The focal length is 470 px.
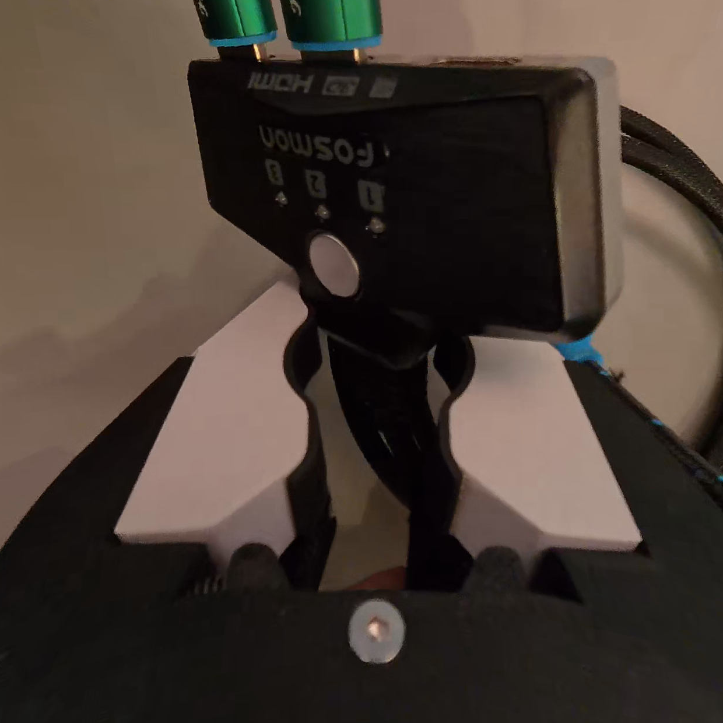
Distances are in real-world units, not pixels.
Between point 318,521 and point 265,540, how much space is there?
0.111m

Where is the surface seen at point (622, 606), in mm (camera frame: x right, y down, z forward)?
(31, 28, 58)

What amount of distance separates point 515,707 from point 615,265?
0.177 ft

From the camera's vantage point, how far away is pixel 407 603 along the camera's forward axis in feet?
0.181

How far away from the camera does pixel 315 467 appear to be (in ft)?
0.254

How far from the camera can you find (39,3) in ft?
0.656

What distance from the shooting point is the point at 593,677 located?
50 mm

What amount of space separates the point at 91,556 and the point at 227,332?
0.157 ft

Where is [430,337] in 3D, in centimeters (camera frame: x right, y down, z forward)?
(1.4, -0.6, 9.6)

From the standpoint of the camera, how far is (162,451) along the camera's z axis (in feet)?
0.252

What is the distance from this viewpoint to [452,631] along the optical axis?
0.174ft

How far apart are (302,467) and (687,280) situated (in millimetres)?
157

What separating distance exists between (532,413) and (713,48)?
0.176 metres

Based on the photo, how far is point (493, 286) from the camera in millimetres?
70

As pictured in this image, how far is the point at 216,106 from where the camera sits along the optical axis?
0.094 metres

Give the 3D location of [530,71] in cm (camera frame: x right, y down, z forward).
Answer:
(2.1, -3.6, 5.4)

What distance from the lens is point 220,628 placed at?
0.176ft
